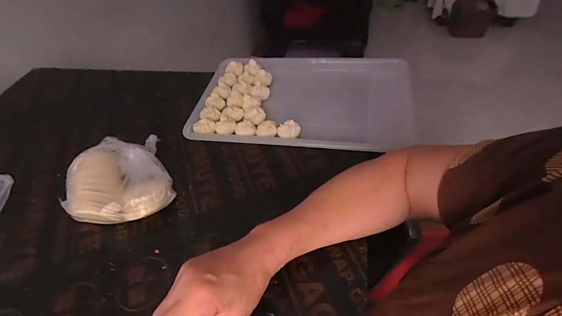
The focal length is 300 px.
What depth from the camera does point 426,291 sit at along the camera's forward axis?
0.759 ft

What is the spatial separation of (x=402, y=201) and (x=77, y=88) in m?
0.62

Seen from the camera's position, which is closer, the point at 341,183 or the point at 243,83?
the point at 341,183

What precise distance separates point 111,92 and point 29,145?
16.1cm

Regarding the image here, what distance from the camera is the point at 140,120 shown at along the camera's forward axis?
55.1 cm

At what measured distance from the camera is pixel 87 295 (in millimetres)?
349

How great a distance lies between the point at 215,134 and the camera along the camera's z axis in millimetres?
485

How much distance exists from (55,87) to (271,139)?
46.6 cm

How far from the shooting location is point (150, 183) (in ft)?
1.31

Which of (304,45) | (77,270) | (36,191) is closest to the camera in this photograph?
(77,270)

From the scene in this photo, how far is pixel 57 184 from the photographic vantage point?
0.47 meters

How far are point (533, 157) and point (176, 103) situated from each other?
0.54m

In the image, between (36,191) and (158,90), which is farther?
(158,90)

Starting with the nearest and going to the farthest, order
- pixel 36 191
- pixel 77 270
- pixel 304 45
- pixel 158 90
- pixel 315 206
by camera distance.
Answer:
1. pixel 315 206
2. pixel 77 270
3. pixel 36 191
4. pixel 158 90
5. pixel 304 45

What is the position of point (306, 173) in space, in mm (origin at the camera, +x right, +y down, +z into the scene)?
(38, 22, 440)

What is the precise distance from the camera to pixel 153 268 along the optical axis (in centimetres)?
36.3

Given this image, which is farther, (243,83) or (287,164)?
(243,83)

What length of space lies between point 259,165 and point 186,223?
13.3cm

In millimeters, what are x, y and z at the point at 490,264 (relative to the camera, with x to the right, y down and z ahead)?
(141, 72, 200)

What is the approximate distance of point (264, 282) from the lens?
0.933ft

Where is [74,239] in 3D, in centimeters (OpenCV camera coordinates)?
(-27.2, 10.8, 39.8)

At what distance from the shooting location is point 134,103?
57.0 cm

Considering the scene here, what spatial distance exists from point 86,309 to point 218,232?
165mm
